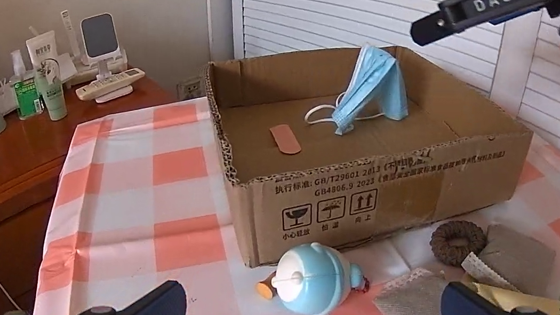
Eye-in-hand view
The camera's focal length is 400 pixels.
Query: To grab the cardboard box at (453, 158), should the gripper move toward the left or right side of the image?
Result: right
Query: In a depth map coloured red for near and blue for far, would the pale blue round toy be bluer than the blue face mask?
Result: no
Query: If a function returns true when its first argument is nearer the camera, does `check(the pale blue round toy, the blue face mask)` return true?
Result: yes
